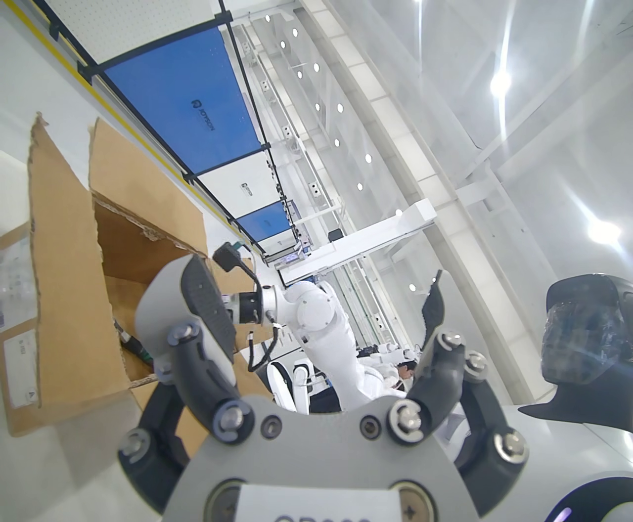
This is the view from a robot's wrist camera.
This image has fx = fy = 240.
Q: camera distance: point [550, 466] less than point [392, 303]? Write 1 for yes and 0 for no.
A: 1
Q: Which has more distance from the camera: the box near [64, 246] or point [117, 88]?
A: Point [117, 88], it's more distant.
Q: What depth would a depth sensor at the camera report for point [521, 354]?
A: Roughly 458.8 centimetres.
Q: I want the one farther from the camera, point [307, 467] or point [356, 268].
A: The more distant is point [356, 268].
